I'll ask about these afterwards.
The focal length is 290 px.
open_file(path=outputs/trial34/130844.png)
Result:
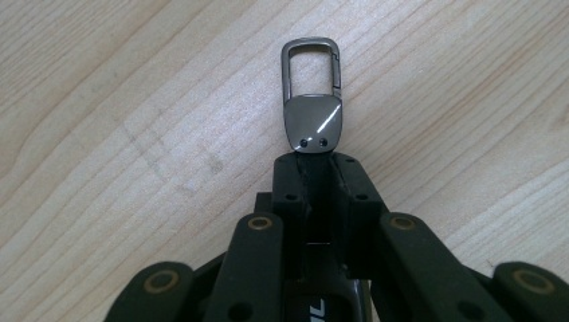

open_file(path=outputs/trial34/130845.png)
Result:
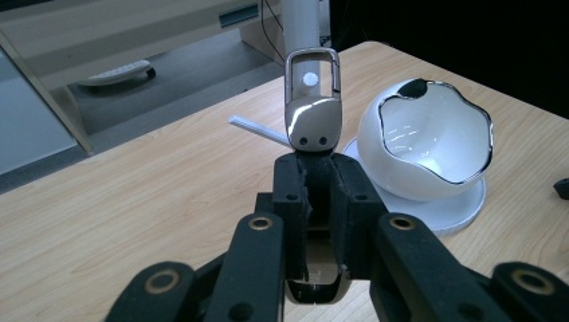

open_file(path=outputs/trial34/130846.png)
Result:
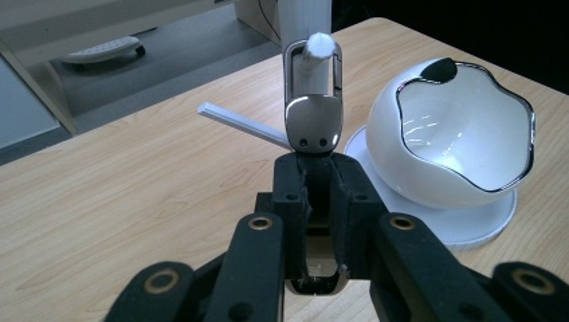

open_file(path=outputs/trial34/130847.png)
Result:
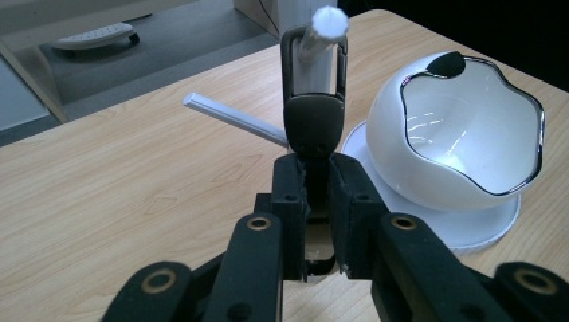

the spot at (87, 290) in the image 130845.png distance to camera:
11.5 inches
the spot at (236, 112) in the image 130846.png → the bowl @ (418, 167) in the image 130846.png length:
10.0 inches
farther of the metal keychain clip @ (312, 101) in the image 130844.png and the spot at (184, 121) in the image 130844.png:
the spot at (184, 121) in the image 130844.png
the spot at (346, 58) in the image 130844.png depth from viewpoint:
4.4 inches
